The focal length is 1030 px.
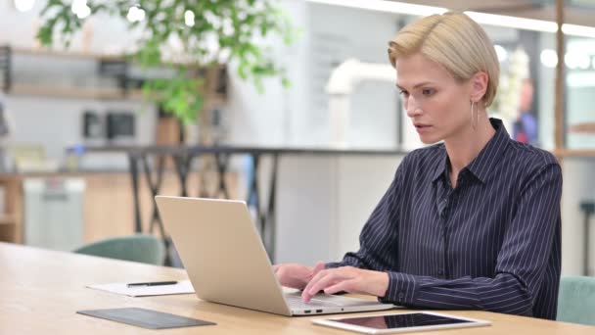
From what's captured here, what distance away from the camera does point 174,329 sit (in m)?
1.63

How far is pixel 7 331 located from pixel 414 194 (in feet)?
3.01

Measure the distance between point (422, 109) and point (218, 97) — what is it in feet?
26.8

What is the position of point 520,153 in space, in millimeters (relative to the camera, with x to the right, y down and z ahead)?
(433, -28, 2012)

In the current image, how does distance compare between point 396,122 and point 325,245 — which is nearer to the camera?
point 325,245

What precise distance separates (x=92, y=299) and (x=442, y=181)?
74cm

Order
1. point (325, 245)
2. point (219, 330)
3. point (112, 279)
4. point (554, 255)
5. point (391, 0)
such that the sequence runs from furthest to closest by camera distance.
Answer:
point (325, 245) → point (391, 0) → point (112, 279) → point (554, 255) → point (219, 330)

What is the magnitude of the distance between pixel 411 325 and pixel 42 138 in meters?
7.89

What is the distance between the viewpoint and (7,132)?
862 centimetres

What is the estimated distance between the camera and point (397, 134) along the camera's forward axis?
9.06 metres

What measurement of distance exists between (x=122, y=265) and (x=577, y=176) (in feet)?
8.18

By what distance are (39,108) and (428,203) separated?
292 inches

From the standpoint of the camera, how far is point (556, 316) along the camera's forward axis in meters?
2.02

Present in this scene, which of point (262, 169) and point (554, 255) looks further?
point (262, 169)

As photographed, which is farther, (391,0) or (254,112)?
(254,112)

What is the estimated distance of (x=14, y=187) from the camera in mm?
8430

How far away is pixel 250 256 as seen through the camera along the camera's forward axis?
1.74 meters

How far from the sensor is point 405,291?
182 centimetres

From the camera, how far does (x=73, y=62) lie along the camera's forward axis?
9.27 m

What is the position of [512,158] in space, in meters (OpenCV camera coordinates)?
(0.42, -0.02, 2.01)

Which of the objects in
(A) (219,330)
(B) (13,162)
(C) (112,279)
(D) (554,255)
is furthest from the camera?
(B) (13,162)

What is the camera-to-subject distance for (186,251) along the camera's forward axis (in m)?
1.94

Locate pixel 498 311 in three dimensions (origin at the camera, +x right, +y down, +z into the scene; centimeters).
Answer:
(36, 25, 183)
